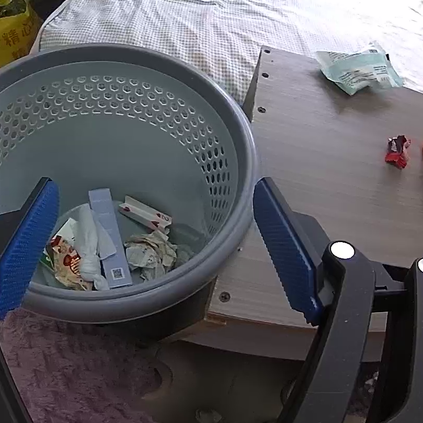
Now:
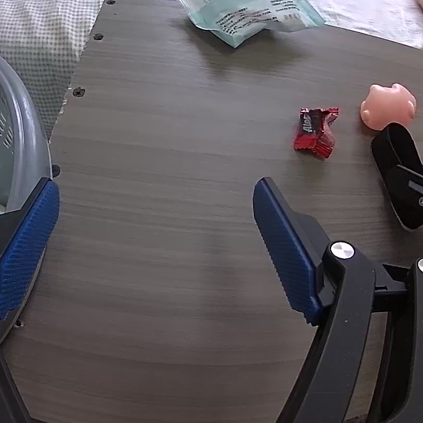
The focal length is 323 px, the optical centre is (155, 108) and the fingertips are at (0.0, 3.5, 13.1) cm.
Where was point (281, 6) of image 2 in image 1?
[379, 71]
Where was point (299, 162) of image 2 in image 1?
[387, 169]
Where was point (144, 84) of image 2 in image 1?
[296, 110]
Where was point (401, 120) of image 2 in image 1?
out of view
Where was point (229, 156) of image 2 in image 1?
[350, 159]
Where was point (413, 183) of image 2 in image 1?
out of view
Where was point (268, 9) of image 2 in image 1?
[372, 72]
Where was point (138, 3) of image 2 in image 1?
[284, 55]
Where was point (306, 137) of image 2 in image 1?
[393, 154]
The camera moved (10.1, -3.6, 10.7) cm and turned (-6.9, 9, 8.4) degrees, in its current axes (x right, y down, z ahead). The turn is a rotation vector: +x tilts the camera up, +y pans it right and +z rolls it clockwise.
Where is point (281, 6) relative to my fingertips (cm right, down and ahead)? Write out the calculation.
Match in image 1: (379, 71)
Lens distortion: too large to triangulate
Depth: about 23.5 cm
Right of the camera: about 10.1 cm
Down from the camera: about -8.2 cm
Offset = (right, down, depth) - fingertips = (10.1, -8.2, 23.5) - (0.0, 3.5, 13.1) = (10.1, -11.7, 10.4) cm
Is that point where the fingertips would close? no
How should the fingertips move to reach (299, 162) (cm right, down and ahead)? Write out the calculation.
Match in image 1: (387, 169)
Lens distortion: too large to triangulate
Depth: about 18.1 cm
Right of the camera: about 8.8 cm
Down from the camera: about 3.3 cm
Offset = (right, down, depth) - fingertips = (8.8, 3.3, 18.1) - (0.0, 3.5, 13.1) = (8.8, -0.2, 5.0) cm
Is that point where the fingertips would close? no
